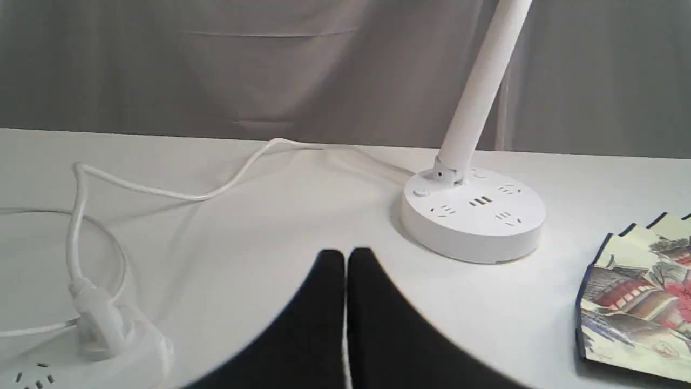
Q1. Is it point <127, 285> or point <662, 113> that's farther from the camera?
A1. point <662, 113>

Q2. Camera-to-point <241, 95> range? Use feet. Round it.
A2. roughly 5 feet

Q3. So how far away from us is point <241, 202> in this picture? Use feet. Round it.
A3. roughly 2 feet

